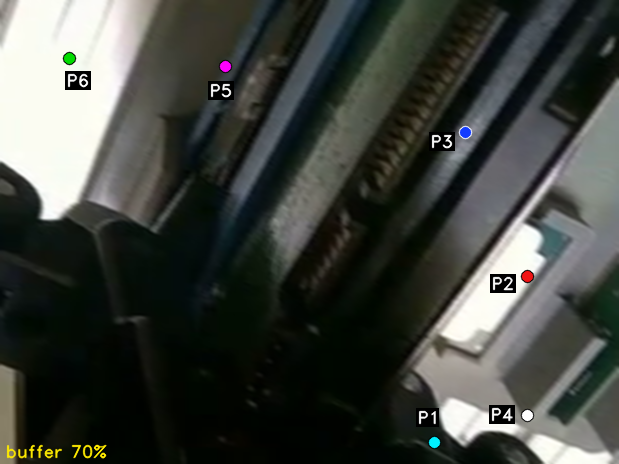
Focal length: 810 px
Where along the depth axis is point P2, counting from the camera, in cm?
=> 24.9cm.
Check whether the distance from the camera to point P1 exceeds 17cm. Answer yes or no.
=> No.
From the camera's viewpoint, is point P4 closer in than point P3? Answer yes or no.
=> No.
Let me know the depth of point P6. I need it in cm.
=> 22.0cm.
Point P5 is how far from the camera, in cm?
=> 22.1cm.
